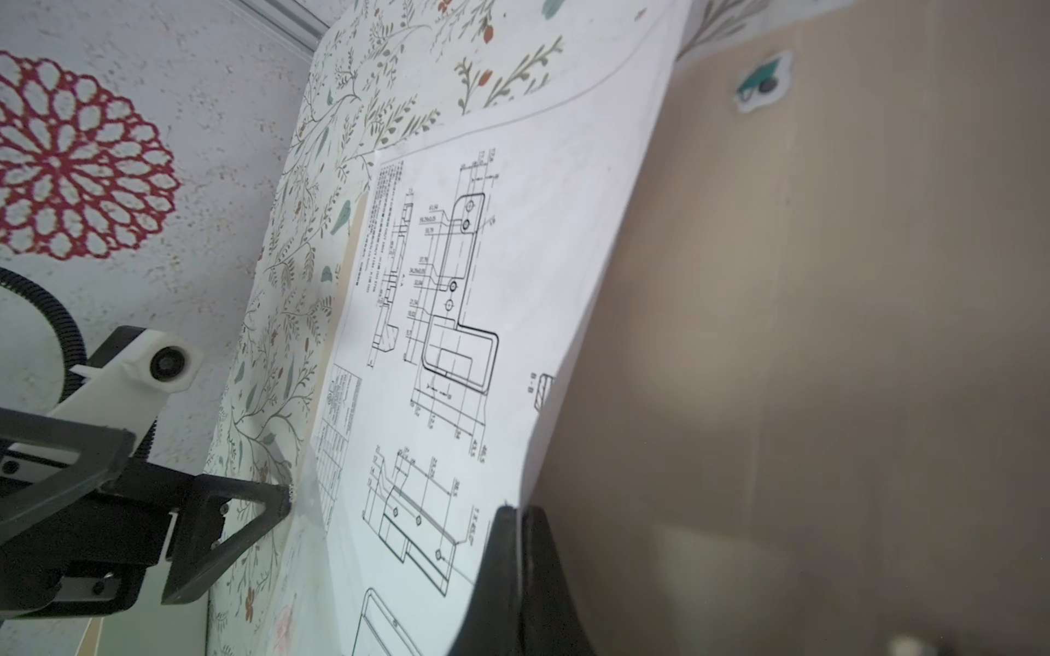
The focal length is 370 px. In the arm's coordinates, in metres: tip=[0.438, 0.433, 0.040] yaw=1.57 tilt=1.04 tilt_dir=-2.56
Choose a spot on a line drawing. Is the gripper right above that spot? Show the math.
Line drawing: pixel (380, 622)
Where the gripper would land: (543, 523)
Error right in the picture ≈ -0.078 m
Error up in the picture ≈ -0.039 m
Picture right, in the arm's axes = (cos(yaw), sin(yaw)) = (cos(1.57), sin(1.57)) = (0.001, 1.000)
Picture up, in the arm's axes = (-sin(yaw), cos(yaw)) = (-1.000, 0.001)
Move = error right × picture right + error up × picture up = -0.078 × (0.001, 1.000) + (-0.039) × (-1.000, 0.001) = (0.039, -0.078) m
New position = tip + move = (0.438, 0.433) + (0.039, -0.078) = (0.477, 0.355) m
Distance to move = √(0.039² + (-0.078)²) = 0.087 m
Lined up (within 0.02 m)? 0.087 ≥ 0.02, so no
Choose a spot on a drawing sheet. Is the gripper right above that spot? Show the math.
Drawing sheet: pixel (497, 201)
Where the gripper would land: (543, 523)
Error right in the picture ≈ -0.014 m
Error up in the picture ≈ 0.103 m
Picture right, in the arm's axes = (cos(yaw), sin(yaw)) = (cos(1.57), sin(1.57)) = (0.001, 1.000)
Picture up, in the arm's axes = (-sin(yaw), cos(yaw)) = (-1.000, 0.001)
Move = error right × picture right + error up × picture up = -0.014 × (0.001, 1.000) + 0.103 × (-1.000, 0.001) = (-0.103, -0.014) m
New position = tip + move = (0.438, 0.433) + (-0.103, -0.014) = (0.335, 0.419) m
Distance to move = √((-0.103)² + (-0.014)²) = 0.104 m
Lined up (within 0.02 m)? 0.104 ≥ 0.02, so no
